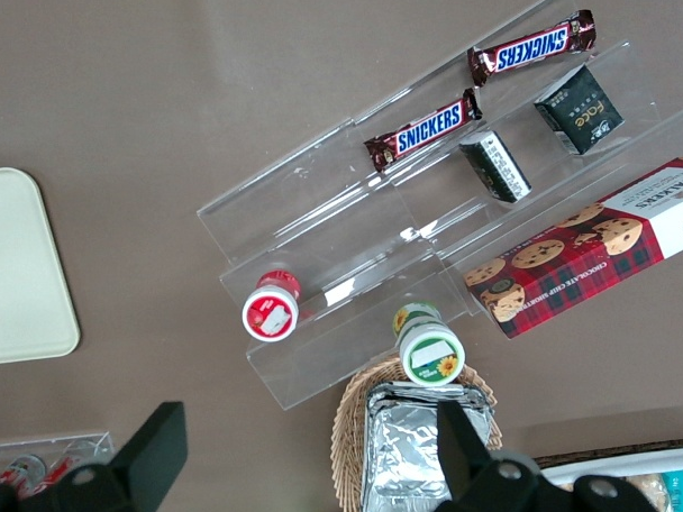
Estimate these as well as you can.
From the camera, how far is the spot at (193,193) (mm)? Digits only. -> 568
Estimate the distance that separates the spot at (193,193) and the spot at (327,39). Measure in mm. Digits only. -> 250
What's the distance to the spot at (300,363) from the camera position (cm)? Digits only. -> 50.7
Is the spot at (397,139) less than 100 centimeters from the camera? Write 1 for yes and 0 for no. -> 1
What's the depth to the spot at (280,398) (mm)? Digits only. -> 499
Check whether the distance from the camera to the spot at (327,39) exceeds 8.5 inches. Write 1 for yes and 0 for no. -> 1
